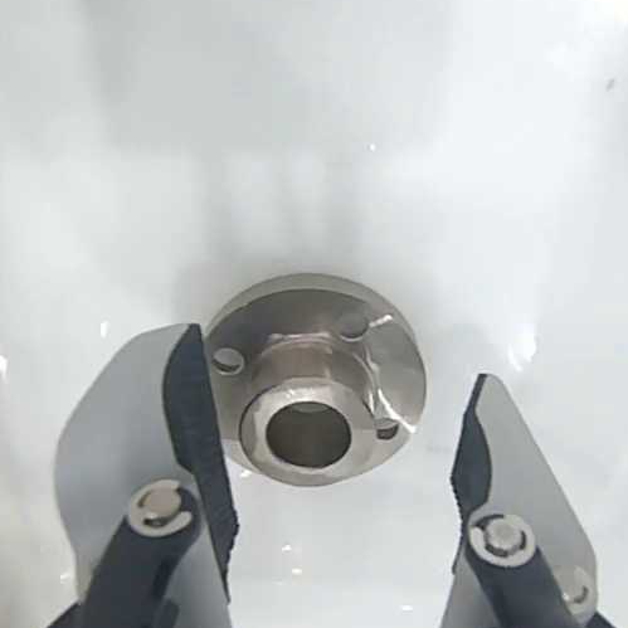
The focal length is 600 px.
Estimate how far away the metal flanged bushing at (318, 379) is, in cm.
13.1
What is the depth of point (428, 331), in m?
0.14
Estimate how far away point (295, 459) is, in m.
0.13
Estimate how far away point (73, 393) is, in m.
0.15
